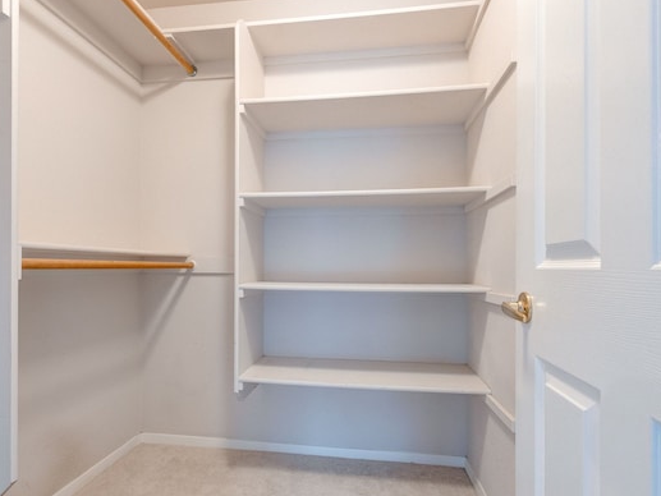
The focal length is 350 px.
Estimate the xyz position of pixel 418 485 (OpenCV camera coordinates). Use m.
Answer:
(0.40, 1.09, 1.59)

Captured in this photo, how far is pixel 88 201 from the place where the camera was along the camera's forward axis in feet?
5.25

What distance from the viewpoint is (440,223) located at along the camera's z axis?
1.82 meters

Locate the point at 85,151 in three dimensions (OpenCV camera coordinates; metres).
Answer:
(-1.15, -0.45, 1.59)

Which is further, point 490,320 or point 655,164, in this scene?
point 490,320

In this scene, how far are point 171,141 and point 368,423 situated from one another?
6.20 ft

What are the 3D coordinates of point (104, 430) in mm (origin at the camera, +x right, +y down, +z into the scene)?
(-1127, 906, 1664)

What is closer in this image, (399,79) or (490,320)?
(490,320)

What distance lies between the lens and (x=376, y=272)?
6.04 ft

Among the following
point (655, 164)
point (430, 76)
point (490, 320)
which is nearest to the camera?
point (655, 164)

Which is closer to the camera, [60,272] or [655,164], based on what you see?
[655,164]

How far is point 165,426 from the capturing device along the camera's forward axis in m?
1.90

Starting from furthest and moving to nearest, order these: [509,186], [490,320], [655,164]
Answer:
[490,320], [509,186], [655,164]

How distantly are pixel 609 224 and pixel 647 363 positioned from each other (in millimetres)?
206

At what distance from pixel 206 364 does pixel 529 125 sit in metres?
1.83

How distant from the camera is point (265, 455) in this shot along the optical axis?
179 cm

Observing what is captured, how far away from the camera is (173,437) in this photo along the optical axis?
189 cm

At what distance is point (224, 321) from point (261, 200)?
726 millimetres

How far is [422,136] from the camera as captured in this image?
72.3 inches

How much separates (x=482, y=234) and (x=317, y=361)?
101 cm

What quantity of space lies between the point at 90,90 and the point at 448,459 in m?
2.52

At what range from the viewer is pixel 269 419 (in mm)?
1857

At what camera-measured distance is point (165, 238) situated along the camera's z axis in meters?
1.94
